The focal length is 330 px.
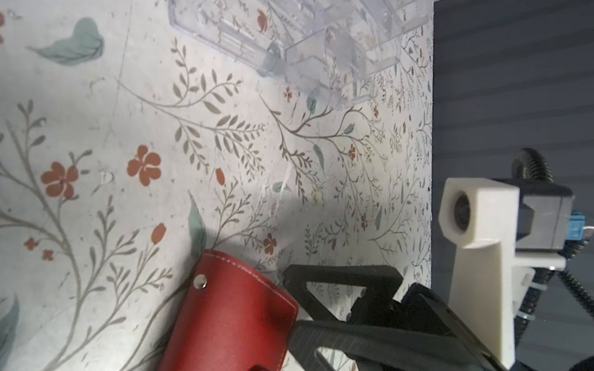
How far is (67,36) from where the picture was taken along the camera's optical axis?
113 mm

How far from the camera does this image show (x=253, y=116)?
20.9 centimetres

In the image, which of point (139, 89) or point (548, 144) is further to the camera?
point (548, 144)

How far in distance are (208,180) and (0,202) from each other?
0.305ft

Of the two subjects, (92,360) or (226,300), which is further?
(226,300)

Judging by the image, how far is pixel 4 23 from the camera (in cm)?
9.6

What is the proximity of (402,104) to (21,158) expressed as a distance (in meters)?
0.491

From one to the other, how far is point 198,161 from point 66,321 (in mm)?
89

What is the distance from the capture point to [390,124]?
0.466 metres

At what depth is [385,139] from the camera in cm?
44.5

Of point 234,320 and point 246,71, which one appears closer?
point 234,320

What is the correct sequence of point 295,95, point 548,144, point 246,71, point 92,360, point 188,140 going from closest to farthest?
1. point 92,360
2. point 188,140
3. point 246,71
4. point 295,95
5. point 548,144

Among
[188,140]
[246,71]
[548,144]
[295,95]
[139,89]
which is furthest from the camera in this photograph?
[548,144]

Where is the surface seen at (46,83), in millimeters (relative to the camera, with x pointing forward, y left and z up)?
(106, 87, 33)

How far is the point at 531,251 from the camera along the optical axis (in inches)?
6.66

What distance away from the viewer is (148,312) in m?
0.137

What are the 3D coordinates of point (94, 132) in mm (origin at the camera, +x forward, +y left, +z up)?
(120, 79, 19)

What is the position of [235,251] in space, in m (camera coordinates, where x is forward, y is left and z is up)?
(0.189, 0.037, -0.036)

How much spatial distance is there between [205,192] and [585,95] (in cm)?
73.9

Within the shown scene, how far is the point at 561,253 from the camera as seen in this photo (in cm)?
17.9

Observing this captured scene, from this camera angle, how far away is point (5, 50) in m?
0.096

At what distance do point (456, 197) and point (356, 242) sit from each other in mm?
177

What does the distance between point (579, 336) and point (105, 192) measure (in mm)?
777
